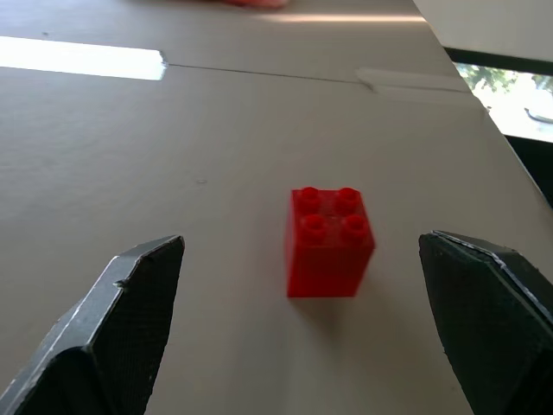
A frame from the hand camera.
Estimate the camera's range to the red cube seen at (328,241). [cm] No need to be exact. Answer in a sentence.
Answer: The red cube seen at (328,241) appears at a camera distance of 13 cm.
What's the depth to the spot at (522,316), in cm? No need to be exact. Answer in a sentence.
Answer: Relative to the camera, the spot at (522,316) sits at a depth of 6 cm.
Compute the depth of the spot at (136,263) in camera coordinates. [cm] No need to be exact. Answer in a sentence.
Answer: The spot at (136,263) is at a depth of 7 cm.
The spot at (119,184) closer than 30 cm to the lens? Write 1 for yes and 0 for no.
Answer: 1
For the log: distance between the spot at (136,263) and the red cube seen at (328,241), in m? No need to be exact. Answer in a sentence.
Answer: Between the spot at (136,263) and the red cube seen at (328,241), the distance is 0.08 m.
